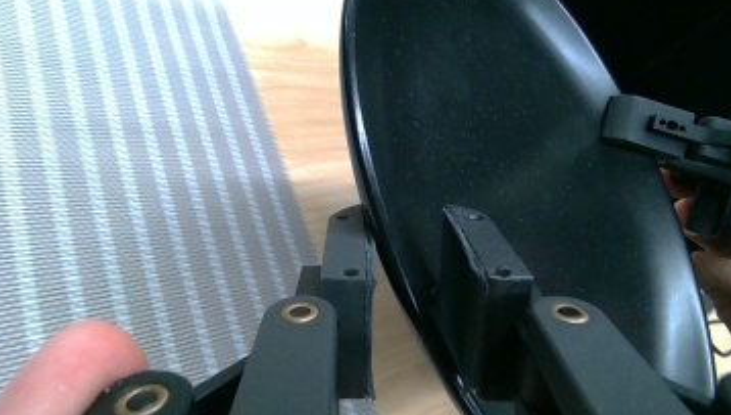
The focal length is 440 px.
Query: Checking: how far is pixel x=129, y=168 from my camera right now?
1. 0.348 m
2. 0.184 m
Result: 2
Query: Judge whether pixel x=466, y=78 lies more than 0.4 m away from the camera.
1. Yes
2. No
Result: 2
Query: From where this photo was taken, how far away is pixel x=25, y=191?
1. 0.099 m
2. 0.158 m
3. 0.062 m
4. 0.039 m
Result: 2
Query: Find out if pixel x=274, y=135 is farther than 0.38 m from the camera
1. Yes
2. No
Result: 2
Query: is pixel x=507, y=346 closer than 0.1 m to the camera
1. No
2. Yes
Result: 2
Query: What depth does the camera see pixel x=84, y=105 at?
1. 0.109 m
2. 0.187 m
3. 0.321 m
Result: 2
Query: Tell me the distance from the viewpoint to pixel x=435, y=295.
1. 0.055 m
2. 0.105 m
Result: 2
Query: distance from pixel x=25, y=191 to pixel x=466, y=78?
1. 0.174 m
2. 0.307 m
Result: 1
